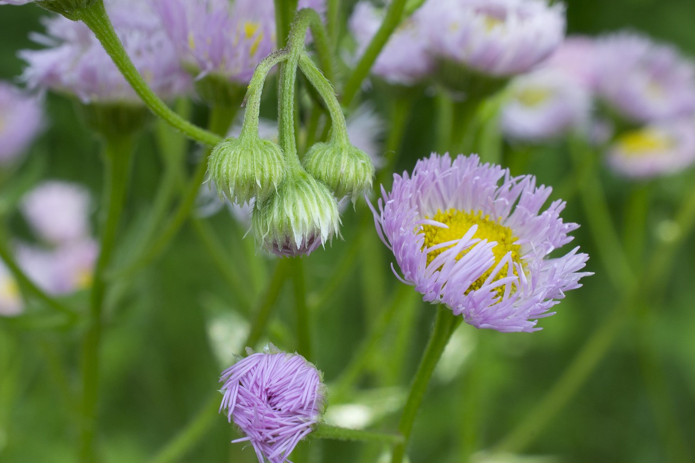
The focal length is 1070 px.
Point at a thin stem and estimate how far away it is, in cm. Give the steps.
Pixel: (99, 289)
Endpoints: (82, 458), (124, 136)
Span in the image = sqrt((124 - 82)^2 + (458 - 136)^2) = 325 px
Physical span ≈ 3.9 cm
Distance from the camera = focal length * physical span / span in the image = 1070 * 3.9 / 325 = 12.8 cm
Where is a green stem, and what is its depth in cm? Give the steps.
Pixel: (424, 374)
Endpoints: (392, 462), (448, 308)
Span in the image = sqrt((448 - 392)^2 + (462 - 308)^2) = 164 px
Physical span ≈ 1.6 cm
Distance from the camera = focal length * physical span / span in the image = 1070 * 1.6 / 164 = 10.4 cm
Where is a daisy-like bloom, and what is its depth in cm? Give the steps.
Pixel: (478, 240)
Endpoints: (382, 188), (563, 292)
Span in the image = sqrt((563 - 382)^2 + (292 - 188)^2) = 209 px
Physical span ≈ 1.9 cm
Distance from the camera = focal length * physical span / span in the image = 1070 * 1.9 / 209 = 9.7 cm
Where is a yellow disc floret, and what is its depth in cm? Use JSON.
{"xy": [481, 233], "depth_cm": 10.4}
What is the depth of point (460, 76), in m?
0.134
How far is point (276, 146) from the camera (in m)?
0.096
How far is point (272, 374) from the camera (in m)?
0.092
